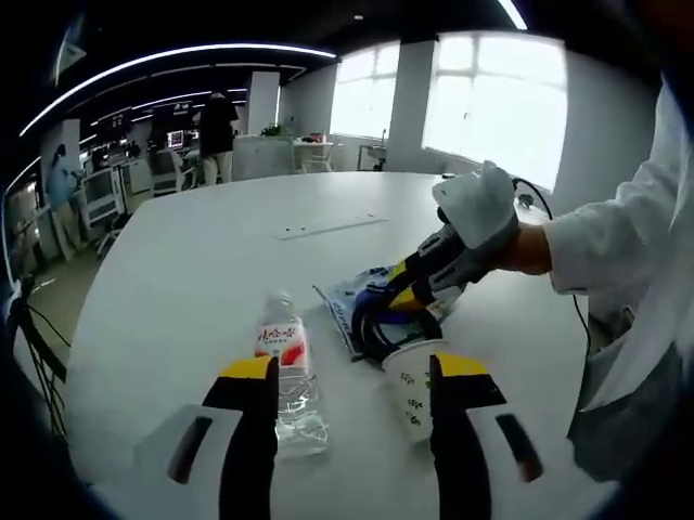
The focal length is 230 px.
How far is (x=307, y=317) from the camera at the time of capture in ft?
0.91

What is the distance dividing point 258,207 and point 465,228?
551mm

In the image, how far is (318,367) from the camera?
0.708ft

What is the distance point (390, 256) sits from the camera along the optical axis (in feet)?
1.43

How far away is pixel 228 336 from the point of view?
0.23 meters

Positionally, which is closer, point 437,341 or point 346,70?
point 437,341

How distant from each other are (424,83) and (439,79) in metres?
0.23

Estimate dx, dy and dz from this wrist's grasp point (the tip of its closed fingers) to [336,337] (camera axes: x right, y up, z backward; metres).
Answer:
(-0.019, -0.042, -0.131)

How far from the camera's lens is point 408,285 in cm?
28.4

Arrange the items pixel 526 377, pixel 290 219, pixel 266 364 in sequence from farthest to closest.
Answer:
pixel 290 219, pixel 526 377, pixel 266 364

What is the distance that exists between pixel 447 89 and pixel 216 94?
274.0cm

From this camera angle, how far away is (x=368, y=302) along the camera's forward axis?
28.2 cm

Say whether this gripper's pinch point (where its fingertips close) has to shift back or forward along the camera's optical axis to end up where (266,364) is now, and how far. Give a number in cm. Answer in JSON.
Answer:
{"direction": "back", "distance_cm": 2.8}

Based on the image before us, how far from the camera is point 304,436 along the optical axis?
14.5 cm

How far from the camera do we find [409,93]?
8.298ft

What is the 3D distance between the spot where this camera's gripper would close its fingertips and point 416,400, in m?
0.08

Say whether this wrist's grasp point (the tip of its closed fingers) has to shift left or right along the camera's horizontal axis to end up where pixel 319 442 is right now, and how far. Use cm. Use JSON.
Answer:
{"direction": "left", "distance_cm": 2.7}

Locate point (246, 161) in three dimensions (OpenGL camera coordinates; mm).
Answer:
(-743, 663, -1350)

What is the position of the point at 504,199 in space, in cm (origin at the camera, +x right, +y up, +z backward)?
(13.0, 5.1, -16.4)

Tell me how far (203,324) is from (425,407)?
0.864 feet

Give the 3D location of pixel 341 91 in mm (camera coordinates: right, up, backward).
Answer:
(-272, 3300, -3650)

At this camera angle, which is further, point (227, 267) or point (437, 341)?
point (227, 267)

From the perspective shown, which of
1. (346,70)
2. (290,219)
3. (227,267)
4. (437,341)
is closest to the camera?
(437,341)

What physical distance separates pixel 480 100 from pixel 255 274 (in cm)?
284.8

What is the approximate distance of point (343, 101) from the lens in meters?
3.68

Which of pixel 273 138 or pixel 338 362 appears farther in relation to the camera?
pixel 273 138

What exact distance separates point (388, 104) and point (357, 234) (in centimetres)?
339.7
